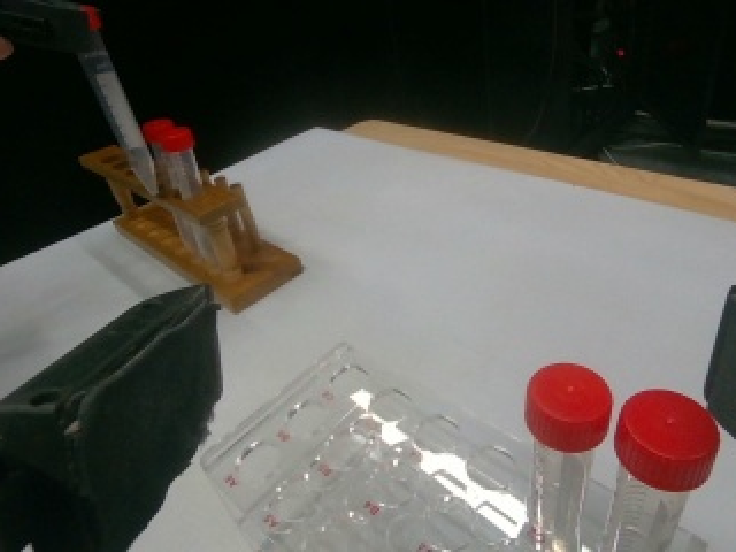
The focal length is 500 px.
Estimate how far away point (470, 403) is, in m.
0.283
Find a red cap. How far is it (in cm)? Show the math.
Location: (569, 394)
Endpoints: (568, 364), (568, 451)
Span in pixels = 451 − 364 = 87 px
True span ≈ 2.2 cm
Depth = focal length × true span / span in pixels = 500 × 2.2 / 87 = 12.6 cm
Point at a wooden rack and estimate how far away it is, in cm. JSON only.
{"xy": [251, 267], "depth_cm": 40.3}
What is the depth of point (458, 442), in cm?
18.4
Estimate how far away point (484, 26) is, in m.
1.561
